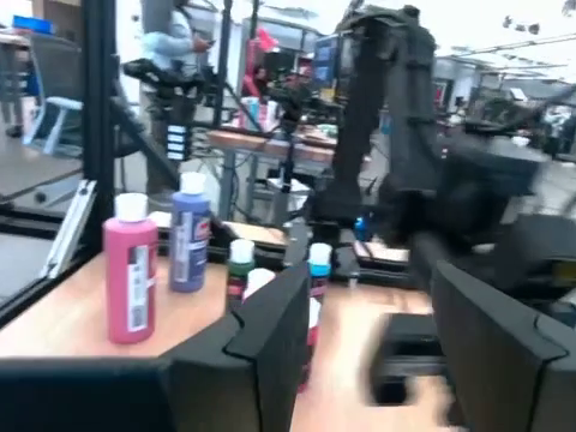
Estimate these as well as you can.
Input: Relative to the pink bottle at (x=131, y=239), does the gripper go toward or away from it when sliding slightly left in the camera's view?
Output: Toward
Input: Reading the camera's view from left to right, is the gripper reached after the pink bottle at (x=131, y=239)?
Output: Yes
Input: I want to add a text label beside the white cap at (x=129, y=202) on its side away from the gripper. Should it go to the right or left of the white cap at (x=129, y=202)?
Output: Left
